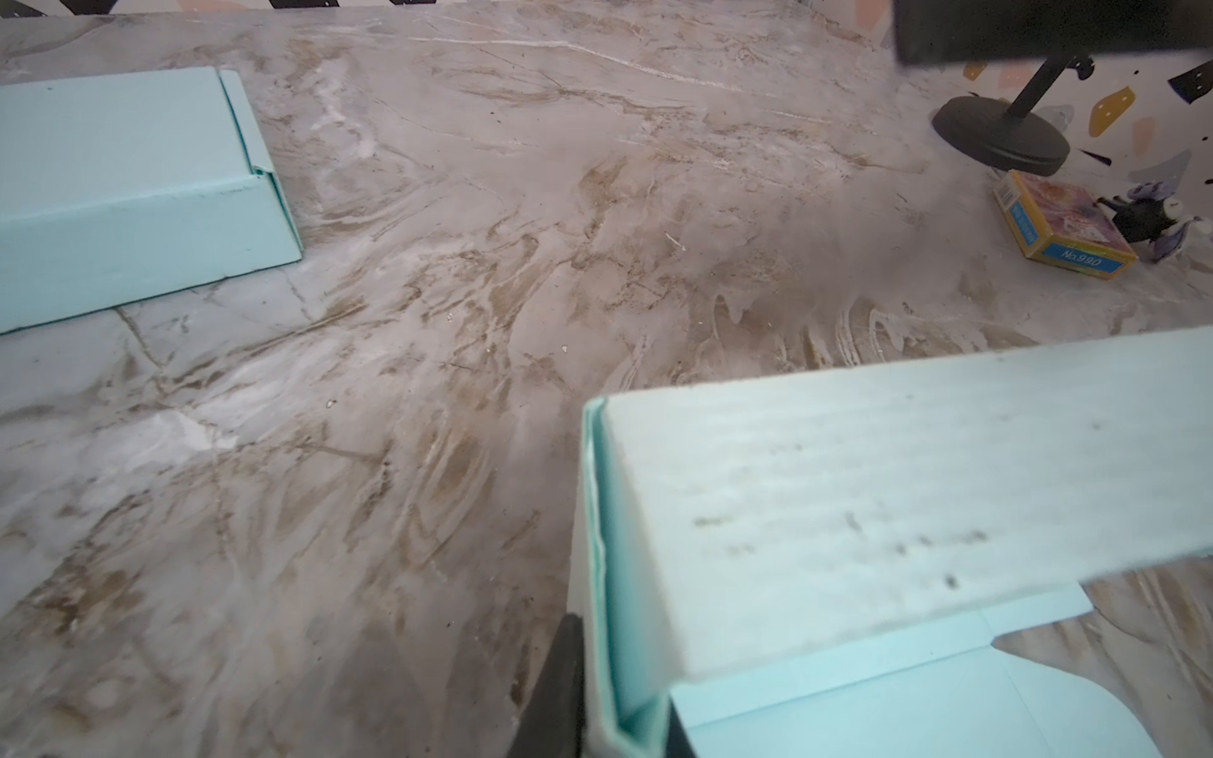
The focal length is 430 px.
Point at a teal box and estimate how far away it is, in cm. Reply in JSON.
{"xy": [141, 191], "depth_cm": 17.3}
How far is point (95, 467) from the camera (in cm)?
15.4
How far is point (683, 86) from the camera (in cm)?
39.6
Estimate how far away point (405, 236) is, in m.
0.239
